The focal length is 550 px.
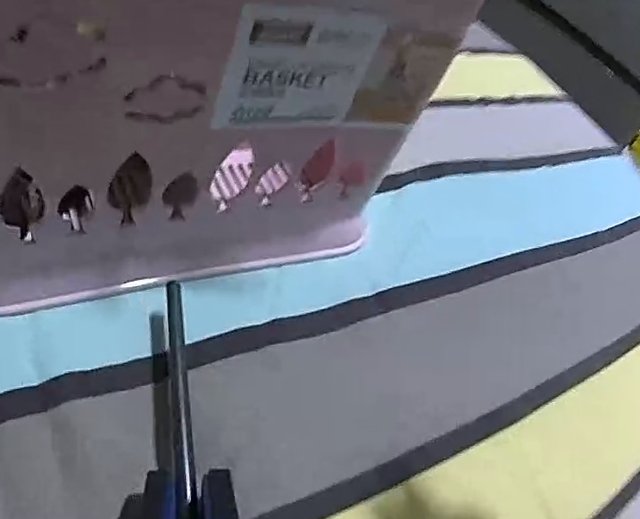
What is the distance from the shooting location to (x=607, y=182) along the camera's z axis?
30.2 cm

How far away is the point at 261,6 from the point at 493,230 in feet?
0.51

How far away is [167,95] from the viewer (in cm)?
11.3

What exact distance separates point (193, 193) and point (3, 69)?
0.06 m

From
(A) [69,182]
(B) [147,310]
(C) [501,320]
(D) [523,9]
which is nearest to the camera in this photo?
(A) [69,182]

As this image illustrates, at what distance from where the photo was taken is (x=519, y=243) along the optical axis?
23.2 cm

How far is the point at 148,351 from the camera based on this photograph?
0.466 ft

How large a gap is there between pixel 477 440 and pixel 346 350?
0.171 feet

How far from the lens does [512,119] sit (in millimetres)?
304

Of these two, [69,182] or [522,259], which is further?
[522,259]

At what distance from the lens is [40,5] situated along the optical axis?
0.08 metres

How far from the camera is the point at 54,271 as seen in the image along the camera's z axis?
137mm

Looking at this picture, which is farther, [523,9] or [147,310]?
[523,9]

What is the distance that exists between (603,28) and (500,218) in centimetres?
97.8

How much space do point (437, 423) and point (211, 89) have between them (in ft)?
0.38

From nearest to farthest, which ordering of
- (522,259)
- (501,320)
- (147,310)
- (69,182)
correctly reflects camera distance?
(69,182) → (147,310) → (501,320) → (522,259)

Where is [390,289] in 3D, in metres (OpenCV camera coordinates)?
(0.024, 0.010, 0.188)

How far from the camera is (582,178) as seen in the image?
292 mm

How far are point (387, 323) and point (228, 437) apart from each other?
0.221ft

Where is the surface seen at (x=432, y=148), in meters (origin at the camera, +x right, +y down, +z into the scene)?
(0.054, -0.052, 0.252)

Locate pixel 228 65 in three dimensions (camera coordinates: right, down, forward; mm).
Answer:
(-18, -42, 113)

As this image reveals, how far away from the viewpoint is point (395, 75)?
139mm

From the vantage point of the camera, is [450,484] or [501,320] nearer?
[450,484]
